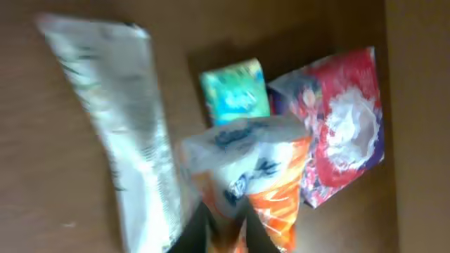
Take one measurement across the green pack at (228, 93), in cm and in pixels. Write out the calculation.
Real size ≈ 5.5 cm
Endpoints: (205, 98), (265, 86)
Size in the image = √((265 - 205)² + (98 - 86)²) = 61 px
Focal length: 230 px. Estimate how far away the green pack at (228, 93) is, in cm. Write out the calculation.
Distance = focal length · real size / size in the image = 230 · 5.5 / 61 = 20.7 cm
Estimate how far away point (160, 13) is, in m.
0.195
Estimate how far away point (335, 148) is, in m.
0.205
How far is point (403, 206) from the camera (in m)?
0.391
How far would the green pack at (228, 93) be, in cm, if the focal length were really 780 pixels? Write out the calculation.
Distance = focal length · real size / size in the image = 780 · 5.5 / 61 = 70.3 cm
